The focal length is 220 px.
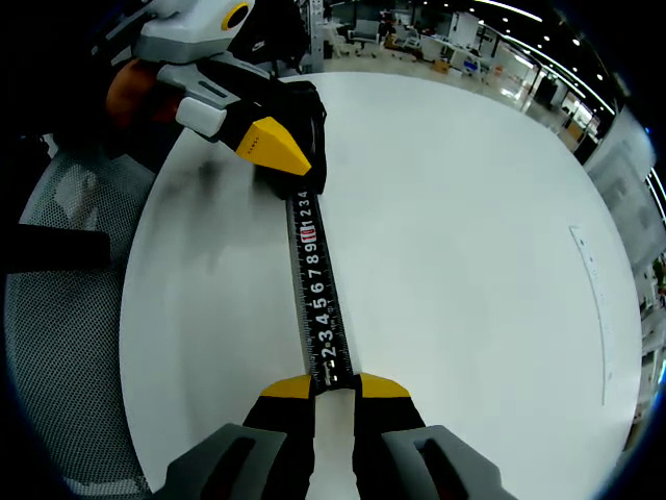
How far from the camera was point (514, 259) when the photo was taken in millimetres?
162

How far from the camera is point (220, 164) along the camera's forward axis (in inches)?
8.08

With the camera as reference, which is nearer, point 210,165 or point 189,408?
point 189,408

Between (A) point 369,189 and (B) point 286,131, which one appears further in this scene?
(A) point 369,189

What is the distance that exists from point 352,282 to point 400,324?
0.144 ft

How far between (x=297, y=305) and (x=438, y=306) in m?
0.10

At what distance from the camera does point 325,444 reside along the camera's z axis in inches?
4.25

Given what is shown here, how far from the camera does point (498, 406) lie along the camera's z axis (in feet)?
0.37

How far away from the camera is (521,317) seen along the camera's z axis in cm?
14.1

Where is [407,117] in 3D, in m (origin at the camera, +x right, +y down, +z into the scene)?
(0.097, -0.205, 0.241)

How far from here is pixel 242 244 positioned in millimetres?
164

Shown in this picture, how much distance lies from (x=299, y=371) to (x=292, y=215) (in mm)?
107

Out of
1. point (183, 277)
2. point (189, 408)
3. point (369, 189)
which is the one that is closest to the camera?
point (189, 408)

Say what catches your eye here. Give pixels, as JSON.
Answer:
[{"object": "mesh chair", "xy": [61, 313]}]

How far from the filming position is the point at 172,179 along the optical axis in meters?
0.20

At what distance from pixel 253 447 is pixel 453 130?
14.42 inches

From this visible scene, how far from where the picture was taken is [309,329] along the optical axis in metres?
0.12

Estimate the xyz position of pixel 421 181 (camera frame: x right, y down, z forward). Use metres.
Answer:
(0.083, -0.082, 0.192)
